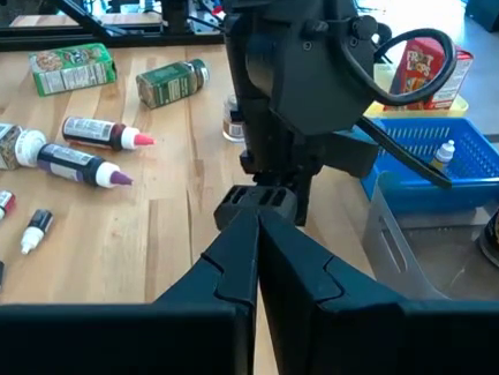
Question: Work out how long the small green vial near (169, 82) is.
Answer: about 0.113 m

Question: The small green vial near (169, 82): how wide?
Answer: about 0.052 m

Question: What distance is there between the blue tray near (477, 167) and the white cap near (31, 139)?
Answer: about 0.523 m

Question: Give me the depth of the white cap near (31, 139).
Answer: about 0.441 m

